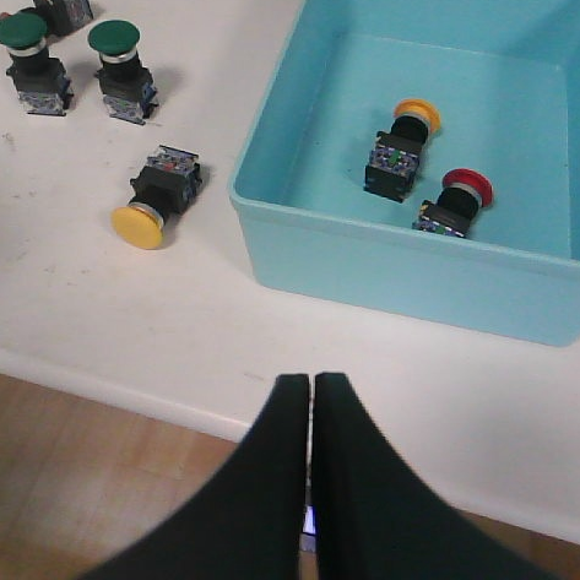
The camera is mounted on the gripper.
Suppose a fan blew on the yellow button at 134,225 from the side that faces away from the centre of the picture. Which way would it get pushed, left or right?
right
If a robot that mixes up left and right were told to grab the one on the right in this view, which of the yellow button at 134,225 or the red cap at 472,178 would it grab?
the yellow button
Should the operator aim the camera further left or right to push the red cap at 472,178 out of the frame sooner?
left
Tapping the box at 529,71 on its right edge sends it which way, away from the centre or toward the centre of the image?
toward the centre
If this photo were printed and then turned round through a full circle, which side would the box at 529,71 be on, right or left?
right
